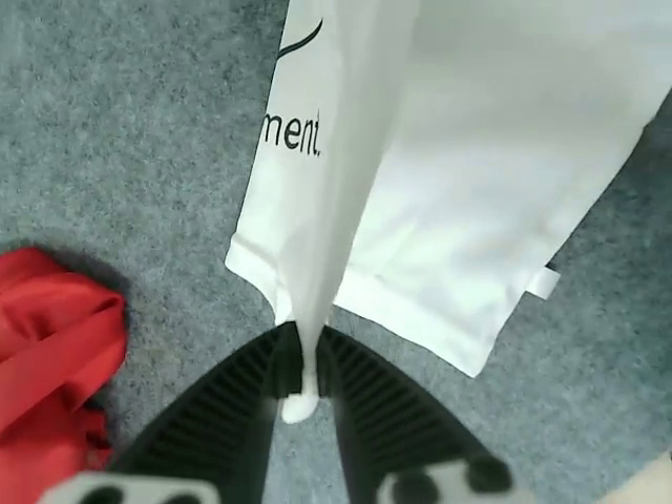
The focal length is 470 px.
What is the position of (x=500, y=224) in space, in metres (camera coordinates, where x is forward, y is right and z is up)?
(0.223, 0.078, 0.014)

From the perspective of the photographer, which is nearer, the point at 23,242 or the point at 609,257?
the point at 609,257

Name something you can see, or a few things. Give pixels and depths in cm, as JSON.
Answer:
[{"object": "crumpled red shirt", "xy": [47, 348], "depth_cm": 24.6}]

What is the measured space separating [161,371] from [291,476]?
102 millimetres

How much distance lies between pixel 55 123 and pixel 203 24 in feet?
0.335

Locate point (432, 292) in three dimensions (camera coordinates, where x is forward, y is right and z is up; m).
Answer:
(0.238, 0.049, -0.020)

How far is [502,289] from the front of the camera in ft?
0.754

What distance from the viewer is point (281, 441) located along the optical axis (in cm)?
28.3

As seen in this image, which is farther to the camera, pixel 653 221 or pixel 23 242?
pixel 23 242

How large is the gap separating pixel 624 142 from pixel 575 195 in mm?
29

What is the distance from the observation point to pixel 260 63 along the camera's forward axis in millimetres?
226

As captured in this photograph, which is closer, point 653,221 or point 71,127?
point 653,221

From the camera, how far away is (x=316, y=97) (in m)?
0.222

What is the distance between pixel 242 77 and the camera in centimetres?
23.0

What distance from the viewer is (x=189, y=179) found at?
250 mm

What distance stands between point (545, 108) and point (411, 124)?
0.058 meters

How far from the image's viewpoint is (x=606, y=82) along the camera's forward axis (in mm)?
198

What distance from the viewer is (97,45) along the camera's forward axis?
241mm
